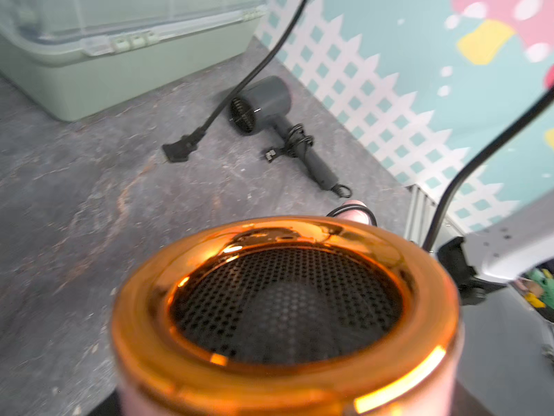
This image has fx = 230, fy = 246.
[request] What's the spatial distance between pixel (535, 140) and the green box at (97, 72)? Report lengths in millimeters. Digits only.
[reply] 774
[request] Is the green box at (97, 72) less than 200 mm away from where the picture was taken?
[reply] Nope
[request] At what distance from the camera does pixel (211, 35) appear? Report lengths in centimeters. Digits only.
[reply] 37.9
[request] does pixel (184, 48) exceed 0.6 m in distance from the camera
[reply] Nope
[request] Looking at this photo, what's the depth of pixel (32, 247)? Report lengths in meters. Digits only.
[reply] 0.239
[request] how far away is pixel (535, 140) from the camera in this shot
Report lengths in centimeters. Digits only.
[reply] 45.9
